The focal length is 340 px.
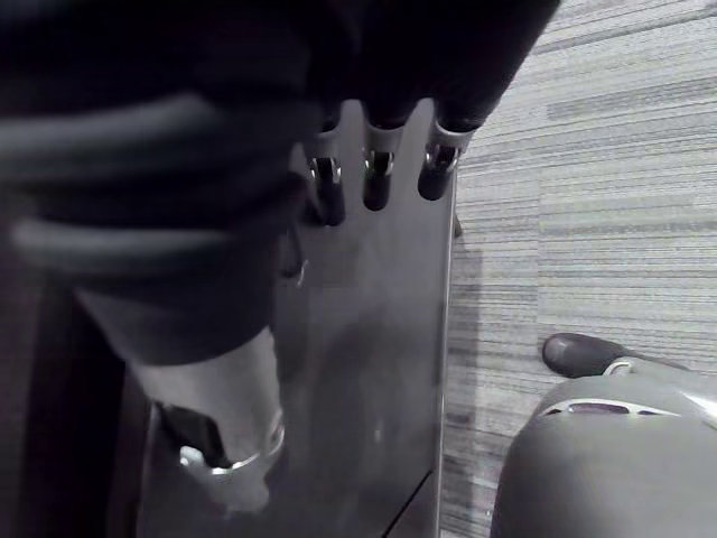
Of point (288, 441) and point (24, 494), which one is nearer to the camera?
point (24, 494)

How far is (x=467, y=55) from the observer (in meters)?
0.07

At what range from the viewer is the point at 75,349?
7.6 centimetres

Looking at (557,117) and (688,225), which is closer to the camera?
(688,225)

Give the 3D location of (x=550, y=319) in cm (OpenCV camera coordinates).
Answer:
(33.3, 6.5, 55.9)

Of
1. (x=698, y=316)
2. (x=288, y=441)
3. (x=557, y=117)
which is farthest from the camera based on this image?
(x=557, y=117)

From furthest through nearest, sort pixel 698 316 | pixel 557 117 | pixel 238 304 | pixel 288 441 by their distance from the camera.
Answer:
pixel 557 117 → pixel 698 316 → pixel 288 441 → pixel 238 304

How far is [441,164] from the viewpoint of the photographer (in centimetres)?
14.4

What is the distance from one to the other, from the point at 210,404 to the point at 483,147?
2.395ft

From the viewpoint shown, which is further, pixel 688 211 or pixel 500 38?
pixel 688 211

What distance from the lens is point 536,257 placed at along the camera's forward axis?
0.59m

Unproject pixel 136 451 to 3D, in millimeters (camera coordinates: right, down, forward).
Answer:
(-55, 44, 87)

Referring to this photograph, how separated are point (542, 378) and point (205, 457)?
23.64 inches

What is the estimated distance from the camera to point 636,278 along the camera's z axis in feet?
1.68

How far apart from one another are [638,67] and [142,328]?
0.82m

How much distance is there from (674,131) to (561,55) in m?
0.24

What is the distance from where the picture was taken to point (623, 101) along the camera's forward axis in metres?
0.56

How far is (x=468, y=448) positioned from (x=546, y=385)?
170mm

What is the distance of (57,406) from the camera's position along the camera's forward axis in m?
0.07

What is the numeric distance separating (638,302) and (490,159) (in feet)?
1.14

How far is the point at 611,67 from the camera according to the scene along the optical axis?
585 millimetres

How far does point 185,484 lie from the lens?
9.9 cm

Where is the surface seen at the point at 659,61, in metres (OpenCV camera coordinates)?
(0.519, -0.367, 0.552)
